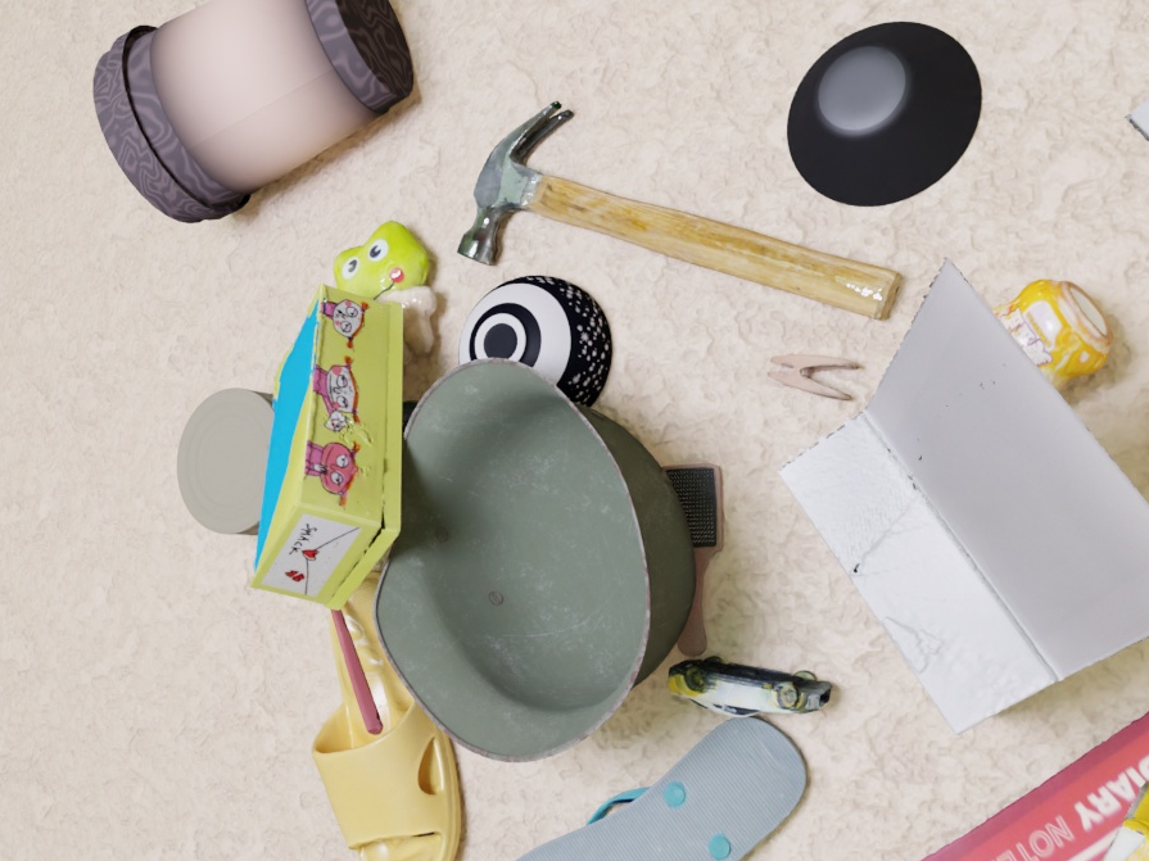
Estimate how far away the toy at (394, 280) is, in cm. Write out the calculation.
Edges: (335, 259), (433, 347)
Physical size across the view ≈ 10.9 cm
Apparent size = √((433 - 335)² + (347 - 259)²) = 132 px
Focal length ≈ 1180 px
Distance from the camera = focal length · physical size / apparent size = 1180 · 10.9 / 132 = 97.4 cm
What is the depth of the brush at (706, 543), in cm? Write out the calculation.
Edges: (692, 465), (705, 652)
Physical size across the view ≈ 13.2 cm
Apparent size = √((705 - 692)² + (652 - 465)²) = 187 px
Distance from the camera = focal length · physical size / apparent size = 1180 · 13.2 / 187 = 83.3 cm
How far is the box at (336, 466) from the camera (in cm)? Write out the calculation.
Edges: (358, 298), (319, 605)
Physical size across the view ≈ 23.3 cm
Apparent size = √((358 - 319)² + (605 - 298)²) = 309 px
Distance from the camera = focal length · physical size / apparent size = 1180 · 23.3 / 309 = 89.0 cm
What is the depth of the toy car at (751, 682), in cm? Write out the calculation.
Edges: (667, 675), (829, 701)
Physical size across the view ≈ 10.9 cm
Apparent size = √((829 - 667)² + (701 - 675)²) = 164 px
Distance from the camera = focal length · physical size / apparent size = 1180 · 10.9 / 164 = 78.4 cm
